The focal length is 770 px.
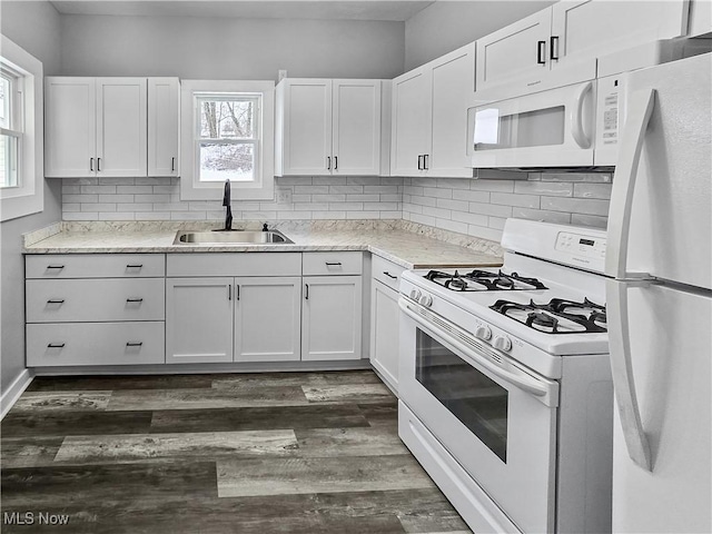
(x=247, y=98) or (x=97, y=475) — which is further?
(x=247, y=98)

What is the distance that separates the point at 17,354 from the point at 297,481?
216 cm

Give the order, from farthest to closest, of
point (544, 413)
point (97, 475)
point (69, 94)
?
point (69, 94) > point (97, 475) > point (544, 413)

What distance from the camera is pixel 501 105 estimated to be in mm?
3184

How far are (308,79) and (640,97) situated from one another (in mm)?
3981

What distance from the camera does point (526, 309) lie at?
259 cm

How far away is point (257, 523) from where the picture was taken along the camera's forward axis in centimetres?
286

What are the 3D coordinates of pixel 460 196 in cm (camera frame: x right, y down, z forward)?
(65, -44, 481)

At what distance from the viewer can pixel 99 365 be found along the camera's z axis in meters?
4.83

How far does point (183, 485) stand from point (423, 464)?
102 cm

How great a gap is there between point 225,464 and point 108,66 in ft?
11.1

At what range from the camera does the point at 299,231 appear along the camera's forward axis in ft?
18.8

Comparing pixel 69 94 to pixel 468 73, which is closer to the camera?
pixel 468 73

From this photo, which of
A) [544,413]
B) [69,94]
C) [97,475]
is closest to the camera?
[544,413]

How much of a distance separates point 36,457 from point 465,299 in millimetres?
2100

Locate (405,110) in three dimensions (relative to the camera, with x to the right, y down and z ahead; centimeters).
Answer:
(32, -100, 498)

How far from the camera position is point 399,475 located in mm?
3332

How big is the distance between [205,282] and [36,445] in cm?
152

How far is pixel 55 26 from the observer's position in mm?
5348

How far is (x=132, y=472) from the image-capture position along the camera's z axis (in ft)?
10.9

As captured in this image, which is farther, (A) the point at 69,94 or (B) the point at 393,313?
(A) the point at 69,94

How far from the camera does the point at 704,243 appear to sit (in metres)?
1.38

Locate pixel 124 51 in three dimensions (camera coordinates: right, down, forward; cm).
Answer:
(-168, -156, 560)
